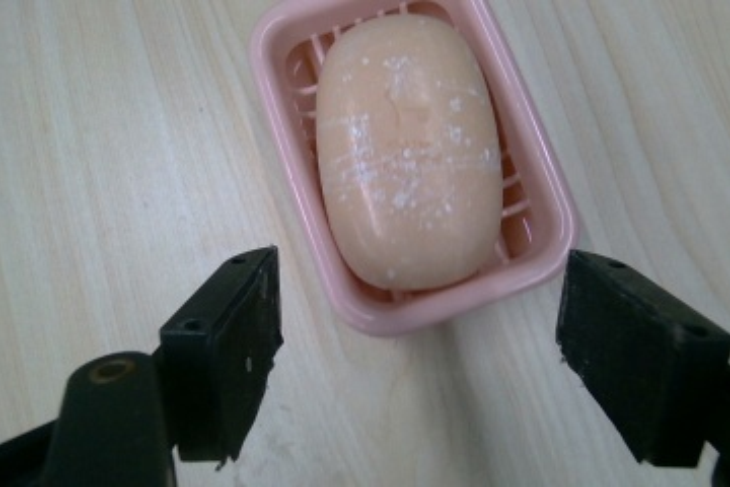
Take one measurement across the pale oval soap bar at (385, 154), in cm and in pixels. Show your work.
True span ~ 5.6 cm
Edges: (318, 163), (497, 141)
Span in the image = sqrt((497 - 318)**2 + (163 - 141)**2) = 180 px
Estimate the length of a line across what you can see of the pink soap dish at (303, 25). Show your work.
True span ~ 8.3 cm
Edges: (291, 184), (532, 105)
Span in the image = sqrt((532 - 291)**2 + (184 - 105)**2) = 254 px
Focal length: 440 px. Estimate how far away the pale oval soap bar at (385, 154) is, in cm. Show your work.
Distance = focal length * true span / span in the image = 440 * 5.6 / 180 = 13.7 cm
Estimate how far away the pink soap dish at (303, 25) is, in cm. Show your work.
Distance = focal length * true span / span in the image = 440 * 8.3 / 254 = 14.4 cm
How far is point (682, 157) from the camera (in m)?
0.17
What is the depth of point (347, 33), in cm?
14.5
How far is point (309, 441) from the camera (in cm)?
16.6
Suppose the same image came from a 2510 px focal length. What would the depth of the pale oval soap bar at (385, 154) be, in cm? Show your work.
Distance = focal length * true span / span in the image = 2510 * 5.6 / 180 = 78.1 cm
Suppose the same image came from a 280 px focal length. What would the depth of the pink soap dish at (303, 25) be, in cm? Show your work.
Distance = focal length * true span / span in the image = 280 * 8.3 / 254 = 9.1 cm
